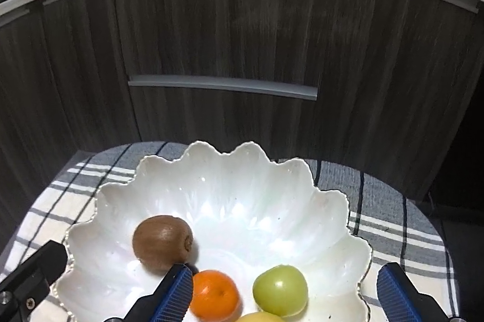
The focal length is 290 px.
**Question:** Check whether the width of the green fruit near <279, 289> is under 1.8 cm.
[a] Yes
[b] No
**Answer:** b

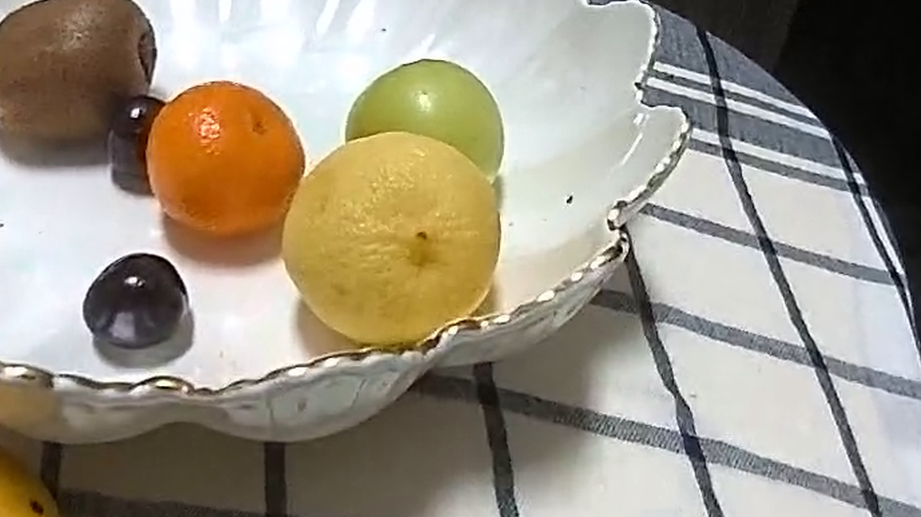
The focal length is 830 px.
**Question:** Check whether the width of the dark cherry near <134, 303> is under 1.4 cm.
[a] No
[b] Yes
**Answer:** a

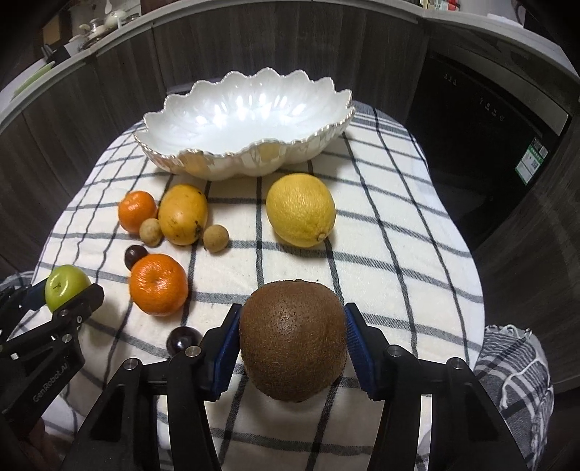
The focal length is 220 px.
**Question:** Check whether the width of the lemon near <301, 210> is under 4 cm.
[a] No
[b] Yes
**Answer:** a

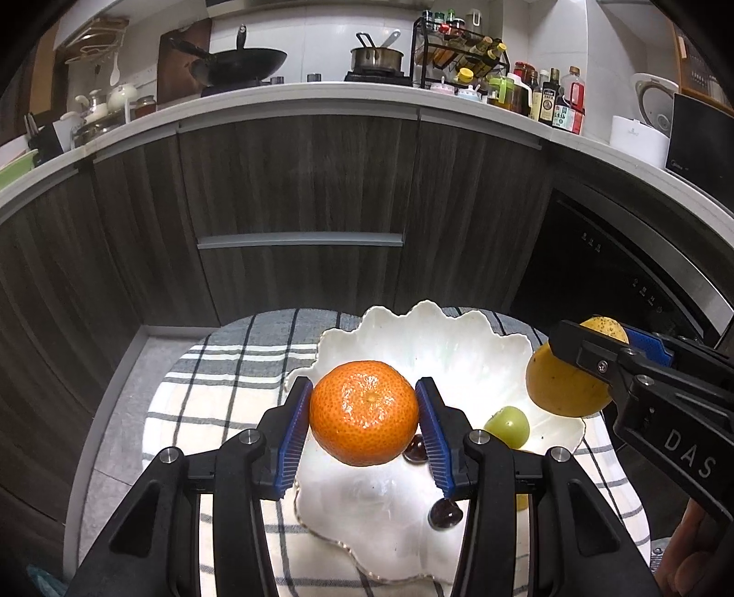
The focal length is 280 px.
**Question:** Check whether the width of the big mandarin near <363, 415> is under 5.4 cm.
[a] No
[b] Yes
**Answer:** b

